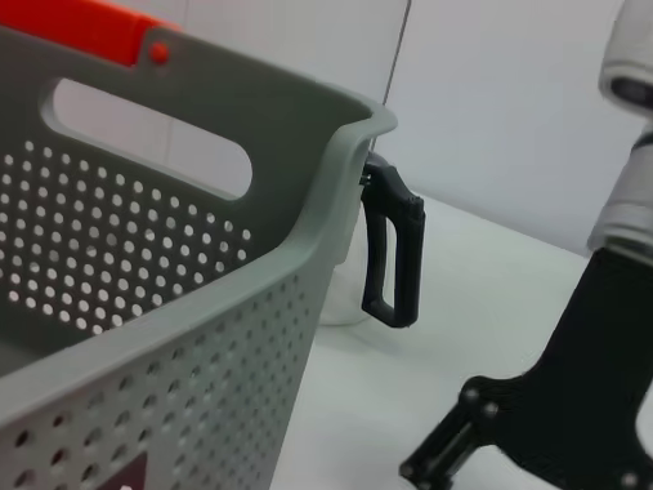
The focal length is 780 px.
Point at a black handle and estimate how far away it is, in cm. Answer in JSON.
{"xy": [388, 199], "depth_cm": 51.2}
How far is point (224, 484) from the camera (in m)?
0.276
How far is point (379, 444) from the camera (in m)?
0.446
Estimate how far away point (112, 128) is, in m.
0.554
